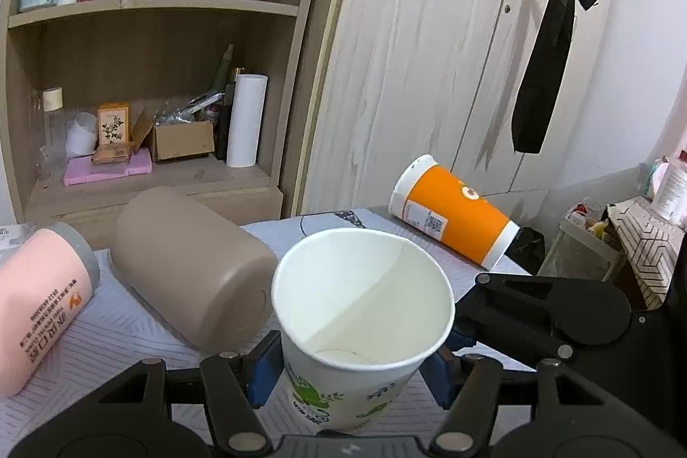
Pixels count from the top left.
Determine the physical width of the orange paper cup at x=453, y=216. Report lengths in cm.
6.9
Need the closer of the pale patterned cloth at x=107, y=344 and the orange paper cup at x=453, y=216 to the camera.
pale patterned cloth
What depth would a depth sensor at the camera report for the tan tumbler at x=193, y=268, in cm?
17.7
